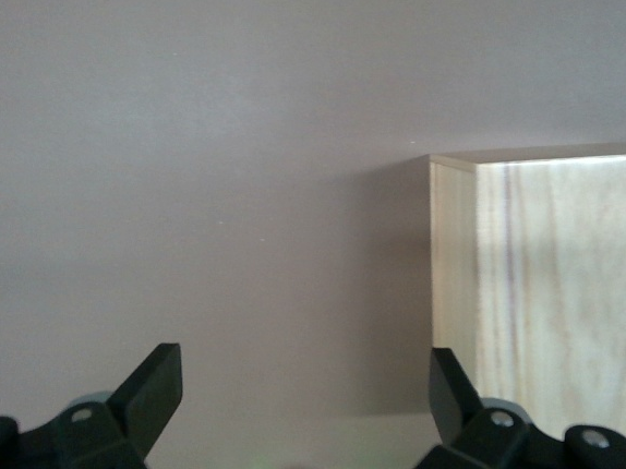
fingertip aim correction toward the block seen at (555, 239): right: 225 mm, up: 14 mm
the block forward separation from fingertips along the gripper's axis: 244 mm
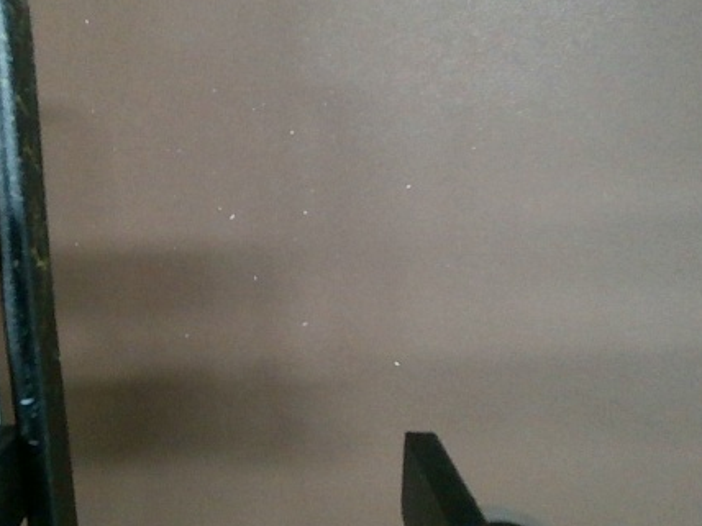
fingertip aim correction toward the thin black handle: left: 40 mm, up: 107 mm
